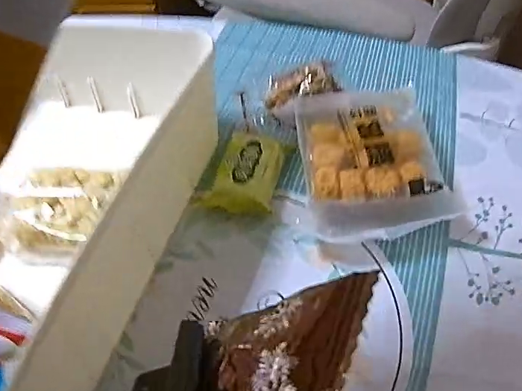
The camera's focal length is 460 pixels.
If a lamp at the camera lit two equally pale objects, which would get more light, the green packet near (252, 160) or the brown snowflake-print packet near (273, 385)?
The brown snowflake-print packet.
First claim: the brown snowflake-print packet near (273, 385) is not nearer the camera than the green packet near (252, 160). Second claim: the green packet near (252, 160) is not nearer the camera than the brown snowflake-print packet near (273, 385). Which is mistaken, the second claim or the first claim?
The first claim.
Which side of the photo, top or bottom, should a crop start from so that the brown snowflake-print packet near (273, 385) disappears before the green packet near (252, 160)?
Bottom.
